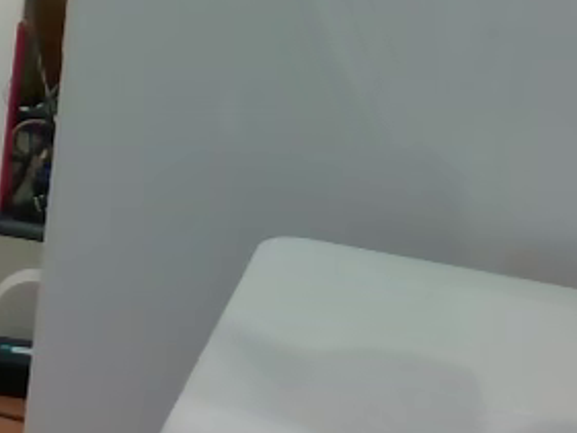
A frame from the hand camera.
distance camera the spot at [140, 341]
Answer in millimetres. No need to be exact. The camera is 866 millimeters from the spot at [140, 341].
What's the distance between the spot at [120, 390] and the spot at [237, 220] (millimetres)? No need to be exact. Somewhere around 160 millimeters.
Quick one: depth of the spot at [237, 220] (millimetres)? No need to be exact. About 816 millimeters.
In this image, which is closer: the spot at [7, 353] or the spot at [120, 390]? The spot at [120, 390], it seems.
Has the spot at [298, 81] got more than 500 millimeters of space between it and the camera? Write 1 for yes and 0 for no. 1
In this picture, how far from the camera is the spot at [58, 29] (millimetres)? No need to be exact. Close to 2119 millimeters.
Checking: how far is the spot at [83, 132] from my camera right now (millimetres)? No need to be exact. It's roughly 827 millimeters from the lens.
